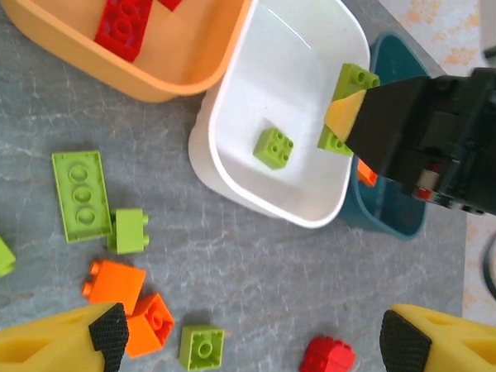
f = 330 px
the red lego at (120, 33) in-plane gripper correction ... 10.3 centimetres left, 7.9 centimetres up
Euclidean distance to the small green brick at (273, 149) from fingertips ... 25.6 centimetres
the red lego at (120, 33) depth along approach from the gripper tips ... 20.4 centimetres
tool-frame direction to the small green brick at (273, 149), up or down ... down
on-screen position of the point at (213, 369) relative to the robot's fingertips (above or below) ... below
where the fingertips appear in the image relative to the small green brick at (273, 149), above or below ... below
